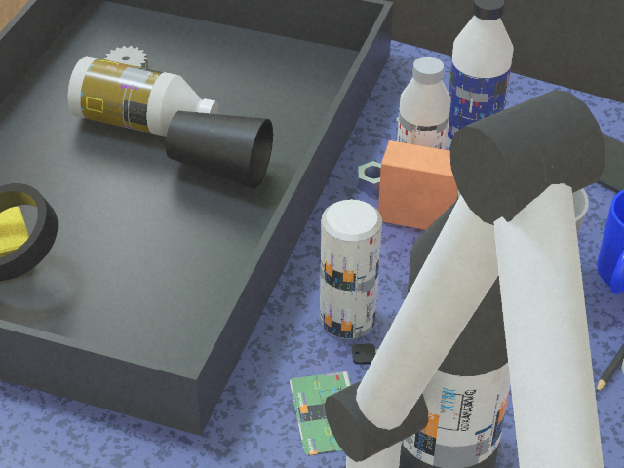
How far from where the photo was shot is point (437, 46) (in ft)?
5.436

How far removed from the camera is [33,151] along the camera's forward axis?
52.59 inches

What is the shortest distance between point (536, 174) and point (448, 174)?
1.998 feet

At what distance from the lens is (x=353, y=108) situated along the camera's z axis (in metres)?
1.350

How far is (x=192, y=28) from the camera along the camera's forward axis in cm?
151.0

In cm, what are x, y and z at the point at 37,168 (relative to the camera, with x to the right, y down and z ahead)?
(-29.4, -7.1, 131.6)

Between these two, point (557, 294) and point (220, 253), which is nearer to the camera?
point (557, 294)

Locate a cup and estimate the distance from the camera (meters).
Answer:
[221, 144], 1.254 meters

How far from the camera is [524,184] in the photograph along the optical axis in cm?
58.9

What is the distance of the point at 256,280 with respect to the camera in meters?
1.124

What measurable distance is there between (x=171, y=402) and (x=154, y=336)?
0.367 feet

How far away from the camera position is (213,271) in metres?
1.205

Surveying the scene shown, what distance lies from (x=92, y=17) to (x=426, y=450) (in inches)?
31.10

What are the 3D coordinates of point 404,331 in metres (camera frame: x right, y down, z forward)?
(0.058, 0.062, 0.771)

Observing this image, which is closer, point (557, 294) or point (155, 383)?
point (557, 294)

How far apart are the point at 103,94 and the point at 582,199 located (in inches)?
20.60

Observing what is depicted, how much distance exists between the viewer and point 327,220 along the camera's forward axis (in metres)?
1.066

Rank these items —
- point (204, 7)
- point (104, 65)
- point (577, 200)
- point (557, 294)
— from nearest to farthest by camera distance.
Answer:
point (557, 294), point (577, 200), point (104, 65), point (204, 7)
